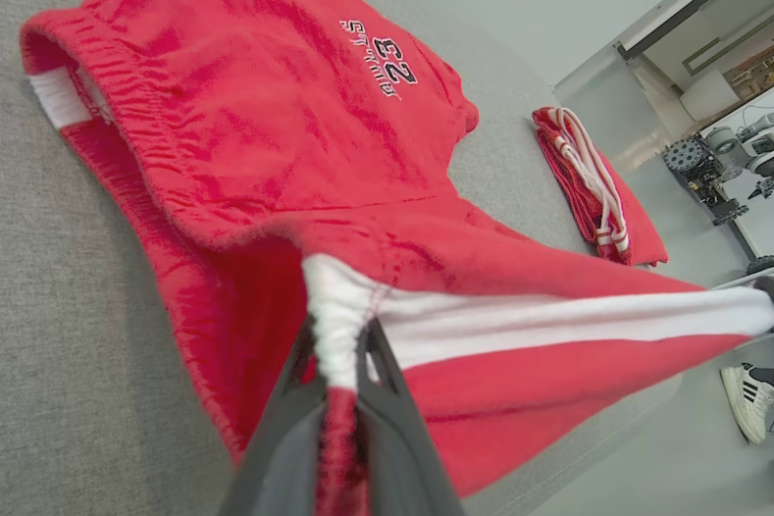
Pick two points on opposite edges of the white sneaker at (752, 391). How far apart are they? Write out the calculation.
Physical size ≈ 26.5 cm
Endpoints: (743, 365), (766, 430)
Apparent size = √((766 - 743)² + (430 - 365)²) = 69 px
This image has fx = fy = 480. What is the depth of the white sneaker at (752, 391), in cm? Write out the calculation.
Depth = focal length × physical size / apparent size = 480 × 26.5 / 69 = 184.3 cm
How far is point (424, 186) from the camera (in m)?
0.290
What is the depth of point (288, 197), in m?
0.208
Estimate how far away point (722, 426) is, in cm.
159.9
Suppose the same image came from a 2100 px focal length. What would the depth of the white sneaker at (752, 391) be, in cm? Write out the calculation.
Depth = focal length × physical size / apparent size = 2100 × 26.5 / 69 = 806.5 cm
